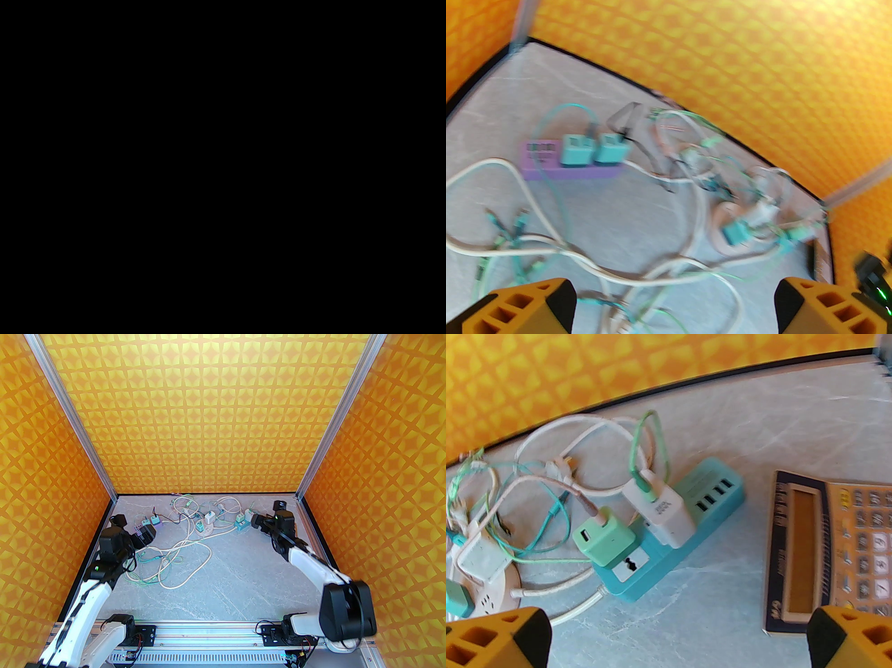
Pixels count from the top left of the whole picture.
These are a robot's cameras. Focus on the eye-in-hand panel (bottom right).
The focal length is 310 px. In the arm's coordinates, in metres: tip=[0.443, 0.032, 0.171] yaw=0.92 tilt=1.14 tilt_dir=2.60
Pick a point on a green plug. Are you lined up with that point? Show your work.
Green plug: at (605, 538)
Going straight down, the gripper lands at: (723, 646)
Gap right in the picture ≈ -0.078 m
Gap up in the picture ≈ 0.081 m
Picture right, in the arm's axes = (cos(yaw), sin(yaw)) = (cos(0.92), sin(0.92)) = (0.606, 0.796)
Picture up, in the arm's axes = (-sin(yaw), cos(yaw)) = (-0.796, 0.606)
Move = gap right · picture right + gap up · picture up = -0.078 · (0.606, 0.796) + 0.081 · (-0.796, 0.606) = (-0.112, -0.013) m
Goal = tip + move = (0.443, 0.032) + (-0.112, -0.013) = (0.331, 0.019) m
Distance to move = √((-0.112)² + (-0.013)²) = 0.113 m
Lined up (within 0.02 m)? 0.113 ≥ 0.02, so no
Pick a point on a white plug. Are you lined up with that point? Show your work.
White plug: at (659, 511)
Going straight down, the gripper lands at: (723, 646)
Gap right in the picture ≈ -0.032 m
Gap up in the picture ≈ 0.095 m
Picture right, in the arm's axes = (cos(yaw), sin(yaw)) = (cos(0.92), sin(0.92)) = (0.606, 0.796)
Picture up, in the arm's axes = (-sin(yaw), cos(yaw)) = (-0.796, 0.606)
Move = gap right · picture right + gap up · picture up = -0.032 · (0.606, 0.796) + 0.095 · (-0.796, 0.606) = (-0.095, 0.032) m
Goal = tip + move = (0.443, 0.032) + (-0.095, 0.032) = (0.348, 0.064) m
Distance to move = √((-0.095)² + 0.032²) = 0.100 m
Lined up (within 0.02 m)? 0.100 ≥ 0.02, so no
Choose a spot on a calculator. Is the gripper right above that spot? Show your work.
Calculator: at (853, 547)
Going straight down, the gripper lands at: (723, 646)
Gap right in the picture ≈ 0.120 m
Gap up in the picture ≈ 0.062 m
Picture right, in the arm's axes = (cos(yaw), sin(yaw)) = (cos(0.92), sin(0.92)) = (0.606, 0.796)
Picture up, in the arm's axes = (-sin(yaw), cos(yaw)) = (-0.796, 0.606)
Move = gap right · picture right + gap up · picture up = 0.120 · (0.606, 0.796) + 0.062 · (-0.796, 0.606) = (0.023, 0.133) m
Goal = tip + move = (0.443, 0.032) + (0.023, 0.133) = (0.466, 0.165) m
Distance to move = √(0.023² + 0.133²) = 0.135 m
Lined up (within 0.02 m)? 0.135 ≥ 0.02, so no
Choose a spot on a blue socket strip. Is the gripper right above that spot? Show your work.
Blue socket strip: at (705, 502)
Going straight down, the gripper lands at: (723, 646)
Gap right in the picture ≈ -0.004 m
Gap up in the picture ≈ 0.126 m
Picture right, in the arm's axes = (cos(yaw), sin(yaw)) = (cos(0.92), sin(0.92)) = (0.606, 0.796)
Picture up, in the arm's axes = (-sin(yaw), cos(yaw)) = (-0.796, 0.606)
Move = gap right · picture right + gap up · picture up = -0.004 · (0.606, 0.796) + 0.126 · (-0.796, 0.606) = (-0.103, 0.073) m
Goal = tip + move = (0.443, 0.032) + (-0.103, 0.073) = (0.340, 0.105) m
Distance to move = √((-0.103)² + 0.073²) = 0.126 m
Lined up (within 0.02 m)? 0.126 ≥ 0.02, so no
